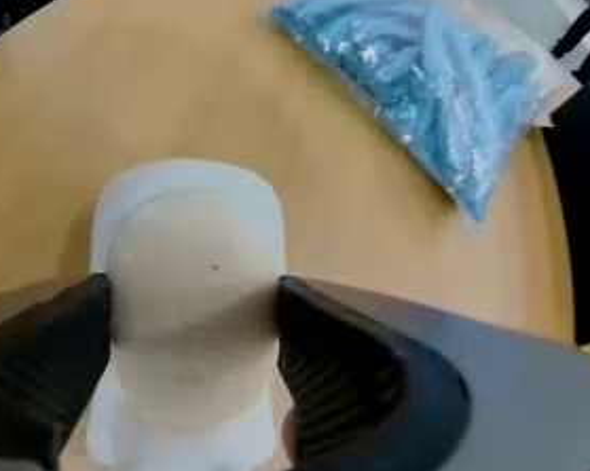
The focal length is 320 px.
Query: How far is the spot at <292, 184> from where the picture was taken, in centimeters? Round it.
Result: 22 cm
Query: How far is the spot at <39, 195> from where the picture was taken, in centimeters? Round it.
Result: 17 cm
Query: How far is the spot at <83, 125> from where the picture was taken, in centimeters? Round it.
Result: 19 cm
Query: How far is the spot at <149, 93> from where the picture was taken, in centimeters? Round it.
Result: 21 cm
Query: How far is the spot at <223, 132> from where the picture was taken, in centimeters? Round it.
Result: 22 cm
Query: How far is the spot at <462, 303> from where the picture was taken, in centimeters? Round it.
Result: 24 cm
